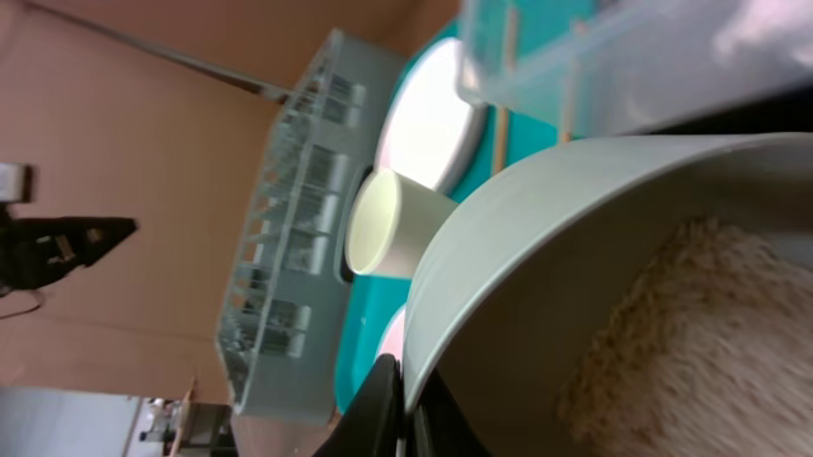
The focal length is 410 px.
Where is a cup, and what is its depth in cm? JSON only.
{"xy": [399, 213], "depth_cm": 26.0}
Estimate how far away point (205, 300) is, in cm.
101.8
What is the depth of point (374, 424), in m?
0.063
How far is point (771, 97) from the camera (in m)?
0.133
